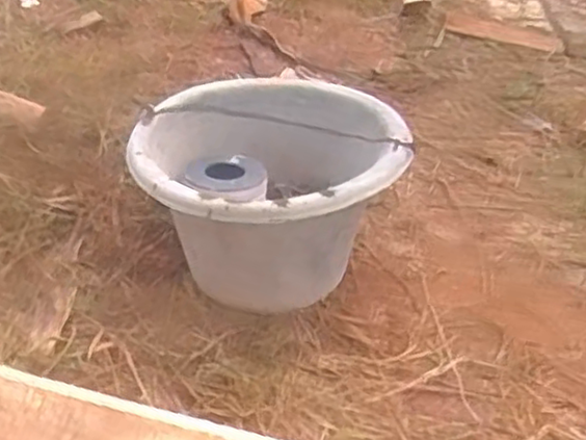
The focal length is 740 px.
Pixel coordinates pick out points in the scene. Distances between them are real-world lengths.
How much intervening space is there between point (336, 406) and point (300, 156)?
0.265 meters

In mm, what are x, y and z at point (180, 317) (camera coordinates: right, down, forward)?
(-107, 91, 691)

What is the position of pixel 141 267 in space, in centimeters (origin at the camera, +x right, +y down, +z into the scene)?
(-15.4, 4.8, 74.0)

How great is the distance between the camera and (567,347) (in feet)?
2.261

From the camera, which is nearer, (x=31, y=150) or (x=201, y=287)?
(x=201, y=287)

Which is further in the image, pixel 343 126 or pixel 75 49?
pixel 75 49

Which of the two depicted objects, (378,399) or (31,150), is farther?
(31,150)

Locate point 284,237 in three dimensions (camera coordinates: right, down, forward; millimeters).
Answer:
(-9, 14, 621)

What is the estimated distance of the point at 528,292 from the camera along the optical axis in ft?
2.410

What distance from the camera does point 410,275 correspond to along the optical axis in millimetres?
750

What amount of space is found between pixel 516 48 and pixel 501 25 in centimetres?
7.3

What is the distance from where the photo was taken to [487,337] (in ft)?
2.259

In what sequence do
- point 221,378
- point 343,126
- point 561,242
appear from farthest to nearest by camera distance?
point 561,242 > point 343,126 > point 221,378

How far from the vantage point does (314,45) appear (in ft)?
3.669

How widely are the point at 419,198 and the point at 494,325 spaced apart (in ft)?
0.676

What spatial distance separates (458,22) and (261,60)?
394 mm

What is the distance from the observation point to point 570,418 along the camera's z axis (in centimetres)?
62.9

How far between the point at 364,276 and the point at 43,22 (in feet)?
2.259

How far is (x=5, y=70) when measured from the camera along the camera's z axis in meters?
0.978

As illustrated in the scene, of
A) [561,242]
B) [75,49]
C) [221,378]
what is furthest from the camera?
[75,49]

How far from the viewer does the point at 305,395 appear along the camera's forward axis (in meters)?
0.613

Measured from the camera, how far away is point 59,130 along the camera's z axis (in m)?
0.885

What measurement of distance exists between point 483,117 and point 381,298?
438mm
